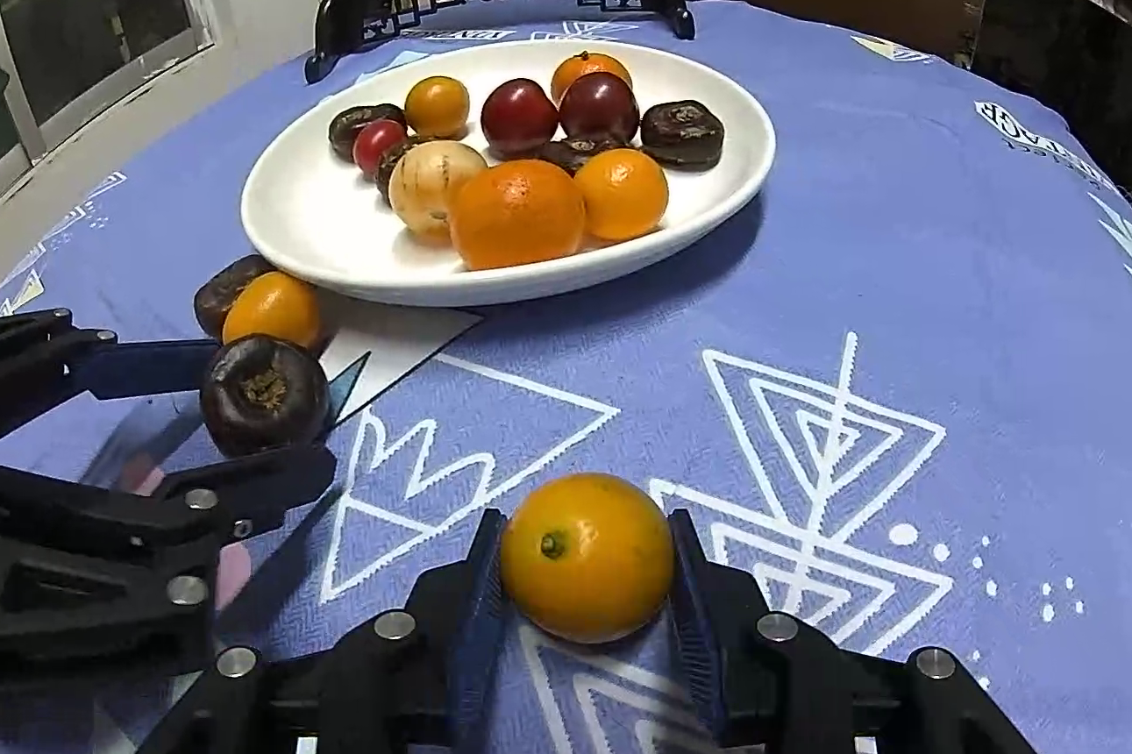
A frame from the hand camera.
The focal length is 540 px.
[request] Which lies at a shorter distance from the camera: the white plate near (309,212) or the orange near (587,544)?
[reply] The orange, I think.
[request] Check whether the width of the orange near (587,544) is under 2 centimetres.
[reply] no
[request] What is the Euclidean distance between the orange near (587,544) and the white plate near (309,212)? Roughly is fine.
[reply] My estimate is 22 centimetres.
